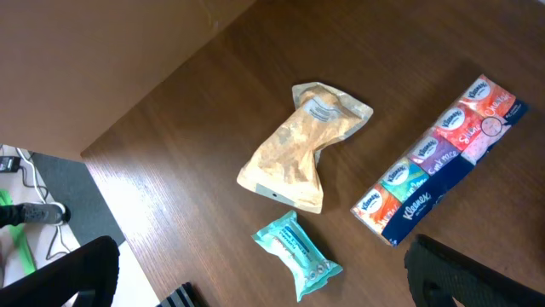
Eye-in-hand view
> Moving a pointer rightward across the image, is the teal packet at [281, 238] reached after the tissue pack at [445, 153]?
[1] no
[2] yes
[1]
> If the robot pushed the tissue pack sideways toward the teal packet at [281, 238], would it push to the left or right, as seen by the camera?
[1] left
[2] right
[1]
